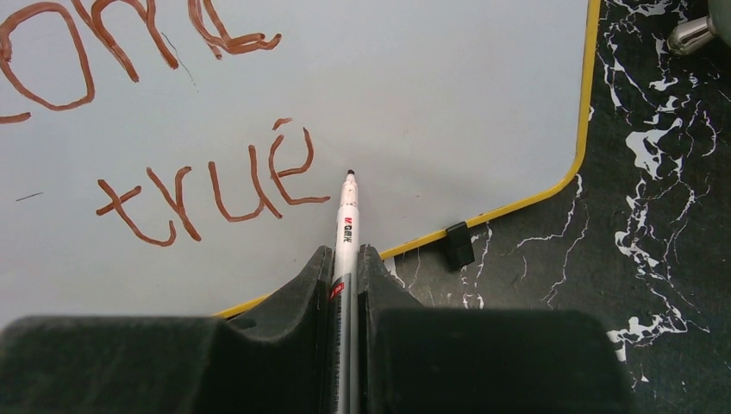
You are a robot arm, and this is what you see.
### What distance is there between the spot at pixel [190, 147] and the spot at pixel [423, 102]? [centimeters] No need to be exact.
That's roughly 11 centimeters.

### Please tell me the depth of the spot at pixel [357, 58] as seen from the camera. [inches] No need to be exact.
6 inches.

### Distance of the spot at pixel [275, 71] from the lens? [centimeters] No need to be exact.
It's 16 centimeters away.

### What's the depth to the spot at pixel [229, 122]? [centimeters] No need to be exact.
17 centimeters or so.

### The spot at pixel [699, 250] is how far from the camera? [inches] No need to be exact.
It's 10 inches away.

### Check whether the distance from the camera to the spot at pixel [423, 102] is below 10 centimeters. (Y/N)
N

